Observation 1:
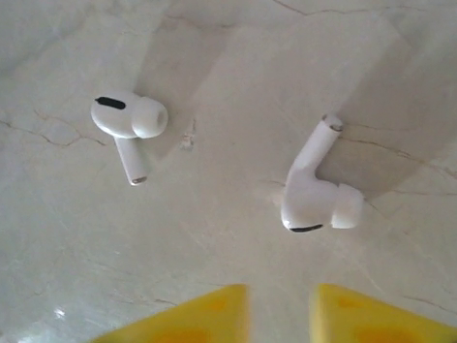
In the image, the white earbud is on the left.
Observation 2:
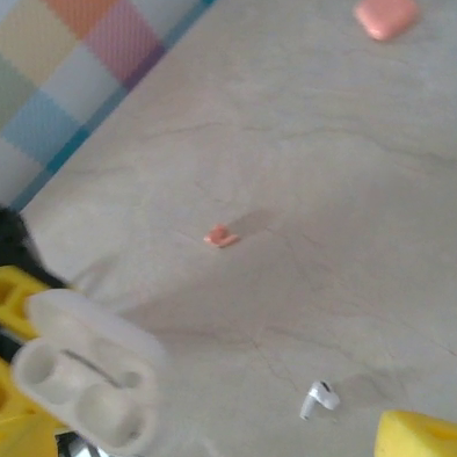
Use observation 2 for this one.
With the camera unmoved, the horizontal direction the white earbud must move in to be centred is left.
